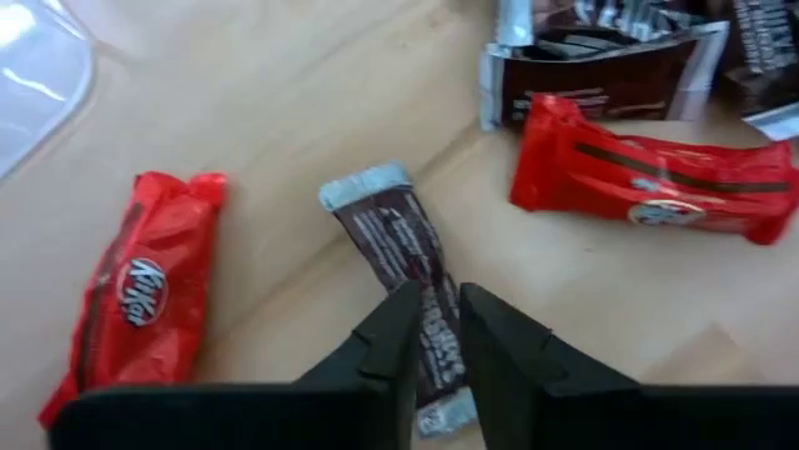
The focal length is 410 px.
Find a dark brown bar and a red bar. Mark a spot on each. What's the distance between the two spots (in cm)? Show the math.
Dark brown bar: pixel (398, 244), depth ≈ 13.3 cm
Red bar: pixel (135, 300), depth ≈ 12.9 cm
Gap in the image plane ≈ 8.7 cm
Depth gap = 13.3 − 12.9 = 0.4 cm
Straight-line distance = √(gap in the image plane² + depth gap²) = √(8.7² + 0.4²) = 8.7 cm
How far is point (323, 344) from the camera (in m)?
0.145
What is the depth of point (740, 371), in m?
0.132
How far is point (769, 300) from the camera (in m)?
0.132
